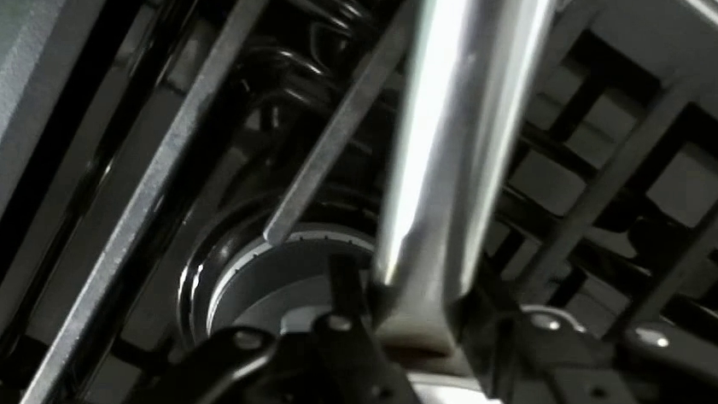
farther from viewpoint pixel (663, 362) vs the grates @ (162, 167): The grates @ (162, 167).
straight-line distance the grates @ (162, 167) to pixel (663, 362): 178 mm.
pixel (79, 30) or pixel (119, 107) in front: Pixel (79, 30).
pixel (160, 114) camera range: 267 mm.
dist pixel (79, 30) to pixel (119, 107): 47 mm.
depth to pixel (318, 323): 128 mm.
